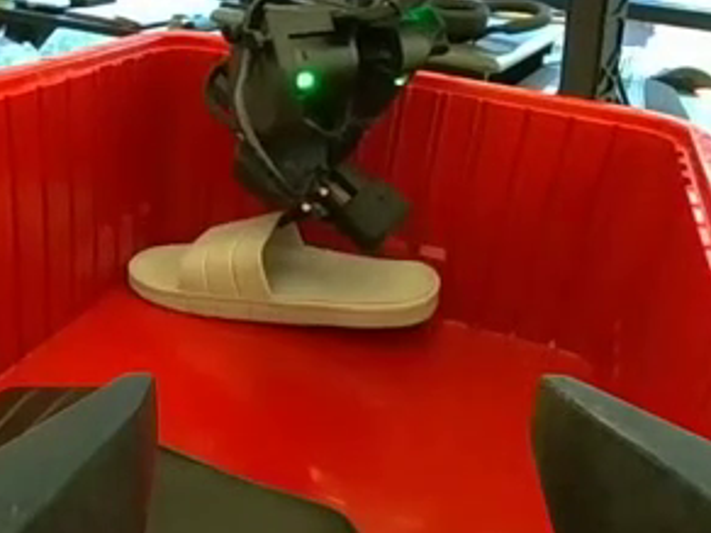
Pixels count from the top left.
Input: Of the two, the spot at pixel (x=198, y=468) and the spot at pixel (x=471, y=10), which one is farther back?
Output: The spot at pixel (x=471, y=10).
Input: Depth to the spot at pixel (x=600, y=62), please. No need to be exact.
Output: 72 centimeters.
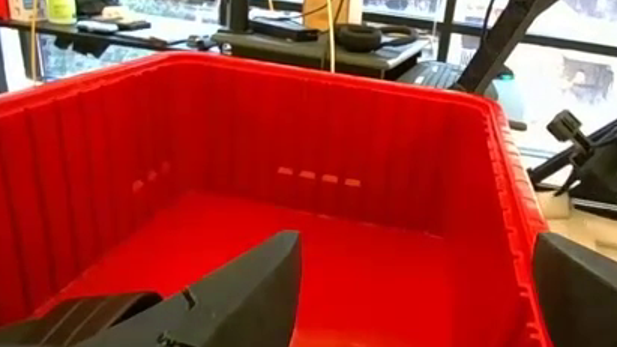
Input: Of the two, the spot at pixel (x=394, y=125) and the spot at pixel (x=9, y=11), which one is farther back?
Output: The spot at pixel (x=9, y=11).
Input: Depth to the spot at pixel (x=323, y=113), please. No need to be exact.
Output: 64 centimeters.
